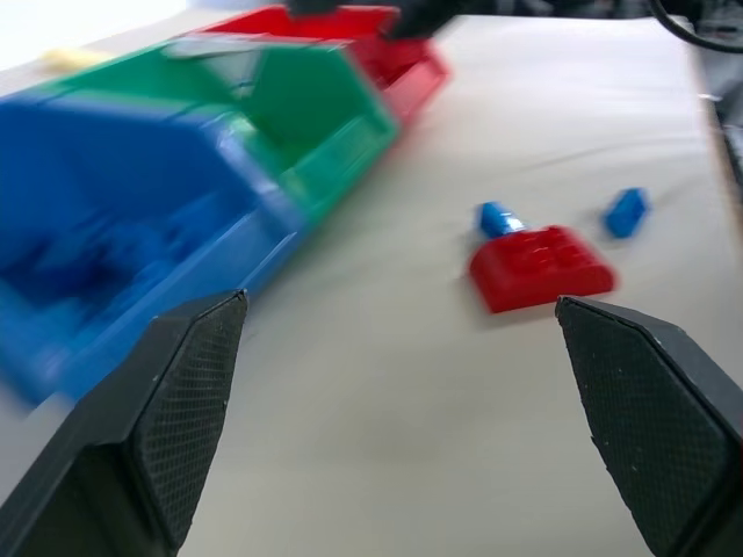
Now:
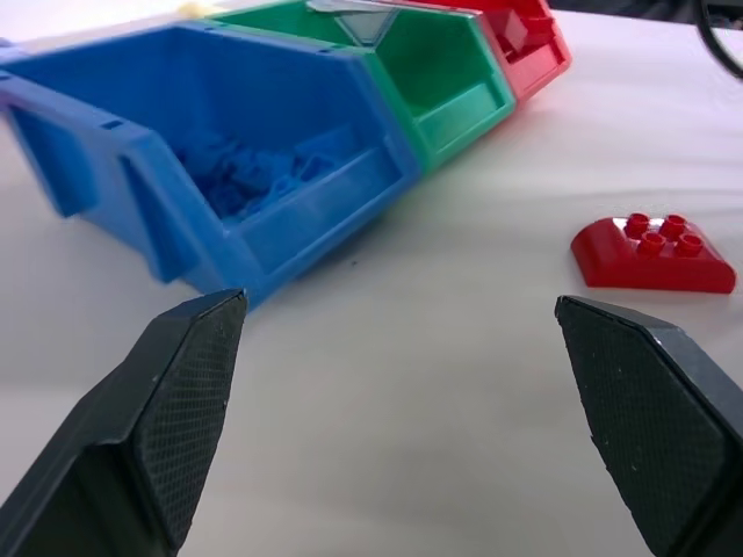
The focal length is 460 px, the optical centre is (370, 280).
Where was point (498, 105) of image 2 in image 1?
[380, 132]
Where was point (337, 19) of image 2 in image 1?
[203, 63]
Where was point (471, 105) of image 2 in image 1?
[351, 139]
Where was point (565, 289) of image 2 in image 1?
[473, 317]
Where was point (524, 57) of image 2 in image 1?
[402, 78]
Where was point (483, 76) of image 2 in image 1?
[359, 107]
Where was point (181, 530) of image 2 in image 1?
on the gripper
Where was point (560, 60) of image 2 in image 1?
[439, 74]
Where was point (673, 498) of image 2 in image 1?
on the gripper
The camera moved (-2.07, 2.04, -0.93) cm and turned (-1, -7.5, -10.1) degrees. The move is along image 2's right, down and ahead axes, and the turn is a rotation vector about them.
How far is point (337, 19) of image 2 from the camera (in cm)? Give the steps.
Match in image 1: (203, 63)
Lens distortion: small
Corrected for the turn = (203, 63) rotated by (1, 7.5, 10.1) degrees = (307, 40)
Disparity in x = 307 - 337 = -30 px
Pixels from centre = 307 - 370 = -63 px
Depth = (focal length × move right - pixels from centre × move ahead) / disparity = (460 × (-2.07) - (-63) × (-0.93)) / (-30) = (-952.2 - 58.59) / (-30) = -1010.79 / (-30) = 33.7 cm
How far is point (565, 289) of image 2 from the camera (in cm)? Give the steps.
Match in image 1: (473, 317)
Lens distortion: small
Corrected for the turn = (473, 317) rotated by (1, 7.5, 10.1) degrees = (530, 334)
Disparity in y = 334 - 289 = 45 px
Pixels from centre = 334 - 280 = 54 px
Depth = (focal length × move down - pixels from centre × move ahead) / disparity = (460 × 2.04 - 54 × (-0.93)) / 45 = (938.4 - (-50.22)) / 45 = 988.62 / 45 = 22.0 cm
